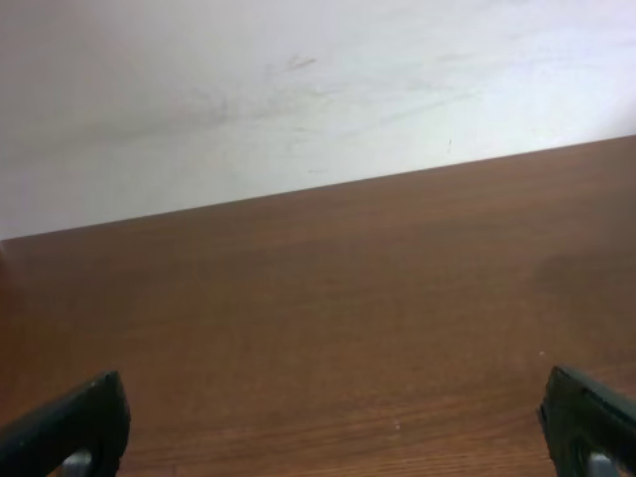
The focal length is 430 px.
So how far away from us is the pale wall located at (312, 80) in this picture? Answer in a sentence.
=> From the lens, the pale wall located at (312, 80) is about 560 millimeters away.
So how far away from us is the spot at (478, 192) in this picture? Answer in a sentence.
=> From the lens, the spot at (478, 192) is about 523 millimeters away.
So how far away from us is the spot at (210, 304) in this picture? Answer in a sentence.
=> From the lens, the spot at (210, 304) is about 434 millimeters away.
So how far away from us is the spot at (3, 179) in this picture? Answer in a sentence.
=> From the lens, the spot at (3, 179) is about 645 millimeters away.
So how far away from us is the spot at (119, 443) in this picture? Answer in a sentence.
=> From the lens, the spot at (119, 443) is about 94 millimeters away.
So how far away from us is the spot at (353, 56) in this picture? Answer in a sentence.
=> From the lens, the spot at (353, 56) is about 543 millimeters away.
